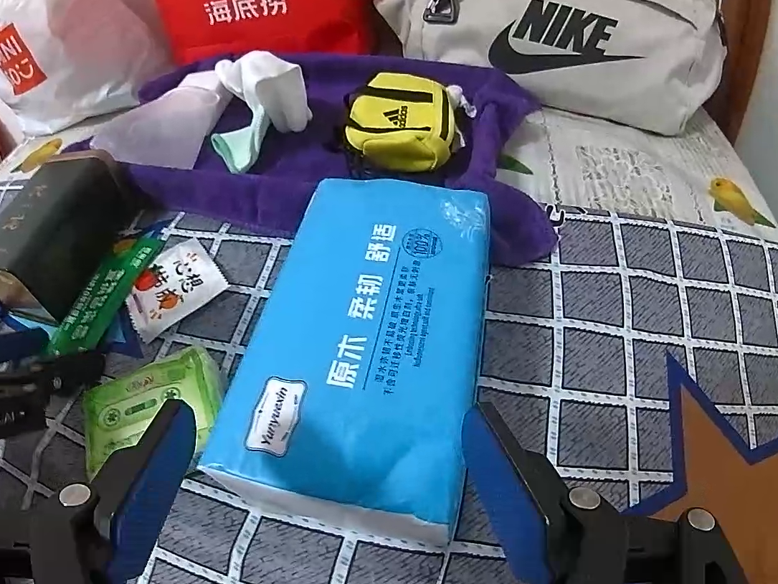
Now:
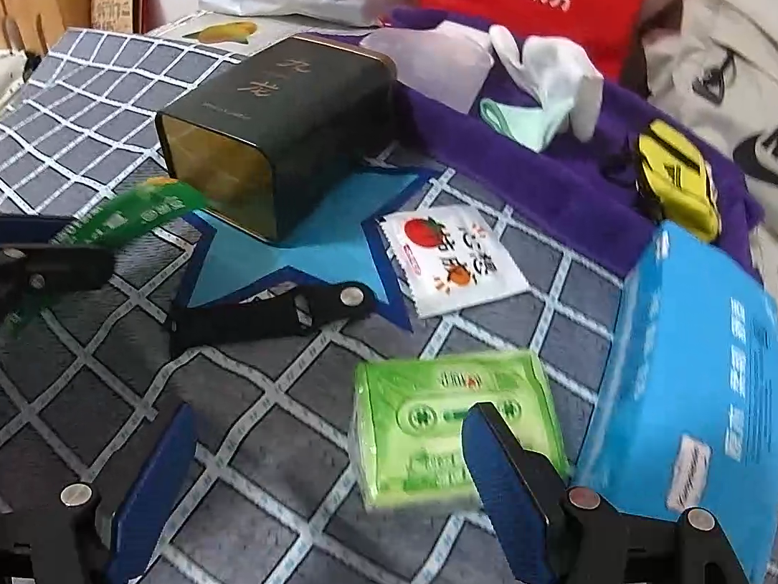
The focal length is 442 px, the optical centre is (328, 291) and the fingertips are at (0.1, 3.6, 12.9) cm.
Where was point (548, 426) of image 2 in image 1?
[205, 398]
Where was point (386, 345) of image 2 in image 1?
[124, 372]
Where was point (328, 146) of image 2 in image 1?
[75, 241]
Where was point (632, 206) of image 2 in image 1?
[349, 170]
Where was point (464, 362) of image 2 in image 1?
[146, 370]
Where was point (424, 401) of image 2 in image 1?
[114, 406]
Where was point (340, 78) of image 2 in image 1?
[62, 190]
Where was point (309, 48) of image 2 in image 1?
[50, 169]
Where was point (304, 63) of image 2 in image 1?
[44, 186]
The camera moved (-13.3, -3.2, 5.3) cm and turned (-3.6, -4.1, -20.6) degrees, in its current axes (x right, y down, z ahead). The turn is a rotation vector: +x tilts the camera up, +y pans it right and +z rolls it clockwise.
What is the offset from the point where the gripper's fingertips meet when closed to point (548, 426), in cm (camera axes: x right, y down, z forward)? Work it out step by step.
Match in image 1: (205, 398)
Lens distortion: too large to triangulate
Depth ~ 14.2 cm
Right of the camera ~ 8.1 cm
Down from the camera ~ 4.9 cm
From the fingertips = (right, down, depth) - fingertips = (8.1, 4.9, 14.2) - (0.1, 3.6, 12.9) = (8.0, 1.3, 1.3) cm
Would the fingertips close on that exact spot? no
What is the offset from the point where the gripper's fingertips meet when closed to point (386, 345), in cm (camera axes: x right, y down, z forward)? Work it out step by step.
Match in image 1: (124, 372)
Lens distortion: too large to triangulate
Depth ~ 19.1 cm
Right of the camera = (x - centre x) * depth / focal length = (386 - 328) * 19.1 / 442 = 2.5 cm
Down from the camera = (y - centre y) * depth / focal length = (345 - 291) * 19.1 / 442 = 2.3 cm
From the fingertips = (right, down, depth) - fingertips = (2.5, 2.3, 19.1) - (0.1, 3.6, 12.9) = (2.4, -1.3, 6.2) cm
Would the fingertips close on that exact spot? no
